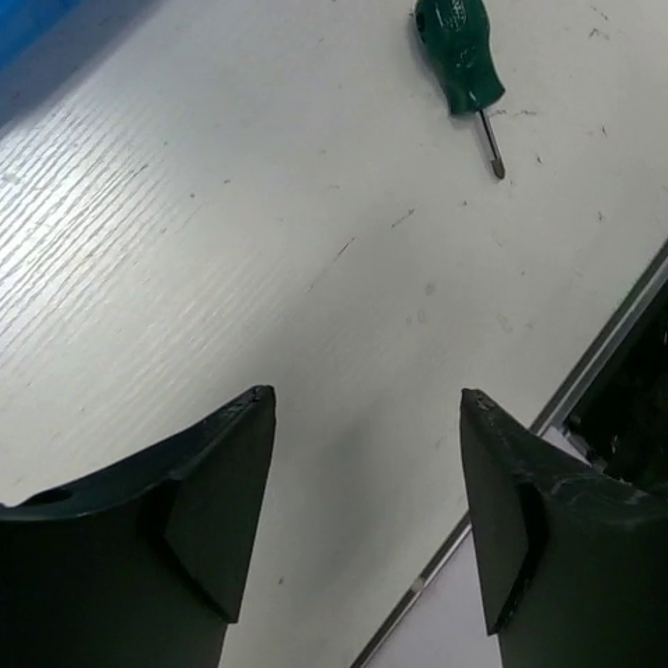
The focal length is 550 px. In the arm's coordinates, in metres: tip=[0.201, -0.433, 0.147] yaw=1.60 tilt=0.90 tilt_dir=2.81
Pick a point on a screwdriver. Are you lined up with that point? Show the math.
Screwdriver: at (452, 27)
Where the gripper would land if lowered vertically: (269, 359)
Gap right in the image ≈ 0.079 m
Gap up in the image ≈ 0.156 m
Image right, in the arm's axes = (cos(yaw), sin(yaw)) = (cos(1.60), sin(1.60)) = (-0.029, 1.000)
Image up, in the arm's axes = (-sin(yaw), cos(yaw)) = (-1.000, -0.029)
Move = gap right × image right + gap up × image up = 0.079 × (-0.029, 1.000) + 0.156 × (-1.000, -0.029) = (-0.158, 0.074) m
Target = tip + move = (0.201, -0.433) + (-0.158, 0.074) = (0.043, -0.359) m
Distance to move = √((-0.158)² + 0.074²) = 0.174 m
Lined up (within 0.02 m)? 0.174 ≥ 0.02, so no
